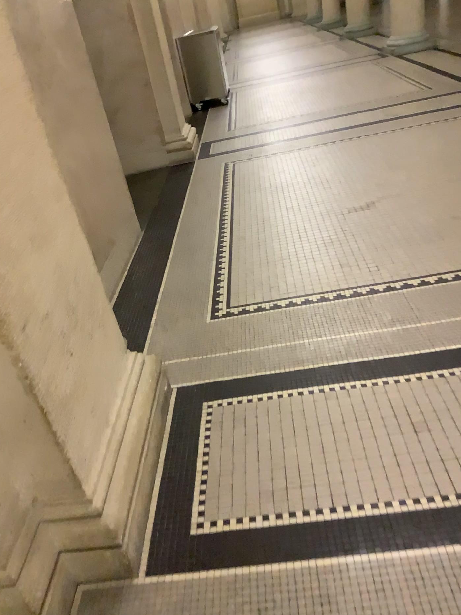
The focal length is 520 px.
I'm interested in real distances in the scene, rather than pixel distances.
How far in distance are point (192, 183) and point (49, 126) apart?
2.26m

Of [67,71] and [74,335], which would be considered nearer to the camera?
[74,335]

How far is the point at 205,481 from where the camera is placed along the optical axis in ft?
5.67

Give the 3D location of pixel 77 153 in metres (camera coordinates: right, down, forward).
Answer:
(-0.85, -0.85, 2.86)

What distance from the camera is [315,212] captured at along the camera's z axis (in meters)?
3.54

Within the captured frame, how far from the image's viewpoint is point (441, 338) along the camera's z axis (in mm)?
2120

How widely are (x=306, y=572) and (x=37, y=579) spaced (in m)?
0.68

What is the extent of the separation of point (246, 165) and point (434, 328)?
3.09 metres

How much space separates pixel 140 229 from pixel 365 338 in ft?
7.13

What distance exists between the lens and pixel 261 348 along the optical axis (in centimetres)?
231

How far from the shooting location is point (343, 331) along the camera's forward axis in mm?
2306

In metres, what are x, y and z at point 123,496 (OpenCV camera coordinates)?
(-0.30, 0.54, 1.49)

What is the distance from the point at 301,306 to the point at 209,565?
4.48 ft

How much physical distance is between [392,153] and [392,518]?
354 centimetres

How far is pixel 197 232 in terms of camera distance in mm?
3640

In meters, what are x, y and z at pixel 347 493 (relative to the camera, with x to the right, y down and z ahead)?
(0.35, 0.56, 1.57)

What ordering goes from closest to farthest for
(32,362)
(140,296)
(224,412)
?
1. (32,362)
2. (224,412)
3. (140,296)

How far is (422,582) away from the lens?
4.25 ft

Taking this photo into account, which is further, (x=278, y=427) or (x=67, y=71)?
(x=67, y=71)

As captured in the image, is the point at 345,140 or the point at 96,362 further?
the point at 345,140

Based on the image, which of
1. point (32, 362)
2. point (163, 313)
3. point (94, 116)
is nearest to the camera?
point (32, 362)

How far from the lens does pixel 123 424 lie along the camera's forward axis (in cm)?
170

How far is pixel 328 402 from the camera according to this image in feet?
6.35
